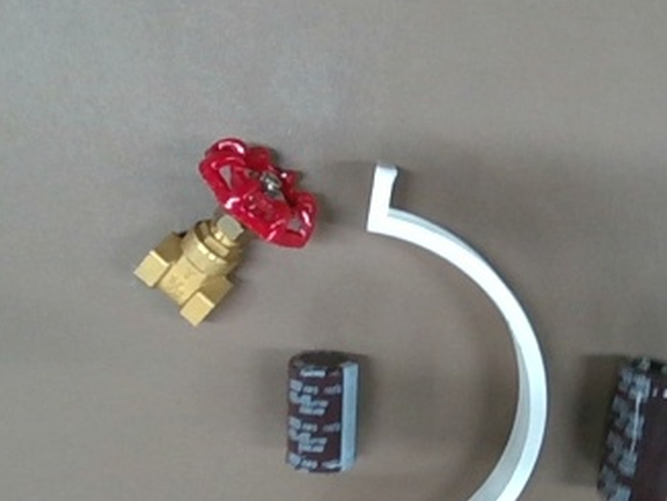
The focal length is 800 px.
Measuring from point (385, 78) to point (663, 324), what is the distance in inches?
6.30

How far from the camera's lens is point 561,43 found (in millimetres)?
325

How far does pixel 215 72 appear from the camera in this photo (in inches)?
13.22

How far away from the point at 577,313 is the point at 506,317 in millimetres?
39

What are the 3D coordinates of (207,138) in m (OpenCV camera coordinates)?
(-0.052, -0.046, 0.340)

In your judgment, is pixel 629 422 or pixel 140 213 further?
pixel 140 213

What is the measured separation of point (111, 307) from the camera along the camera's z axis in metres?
0.352

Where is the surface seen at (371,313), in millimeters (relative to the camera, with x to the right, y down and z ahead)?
(17, 28, 346)

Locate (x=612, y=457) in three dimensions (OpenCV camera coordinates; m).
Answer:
(0.121, 0.089, 0.330)

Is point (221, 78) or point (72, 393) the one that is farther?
point (72, 393)

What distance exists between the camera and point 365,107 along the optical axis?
334mm

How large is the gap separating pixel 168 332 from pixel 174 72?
110 millimetres

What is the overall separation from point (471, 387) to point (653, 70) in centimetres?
15.4

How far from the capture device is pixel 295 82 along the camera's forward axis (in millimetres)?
334

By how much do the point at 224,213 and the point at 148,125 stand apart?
0.188ft

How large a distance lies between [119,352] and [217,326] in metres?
0.046

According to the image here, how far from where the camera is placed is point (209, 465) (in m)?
0.360

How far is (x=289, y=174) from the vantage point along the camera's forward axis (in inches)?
12.87

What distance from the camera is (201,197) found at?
34.3 centimetres

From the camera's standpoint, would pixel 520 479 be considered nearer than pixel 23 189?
Yes

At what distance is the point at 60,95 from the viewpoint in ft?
1.119
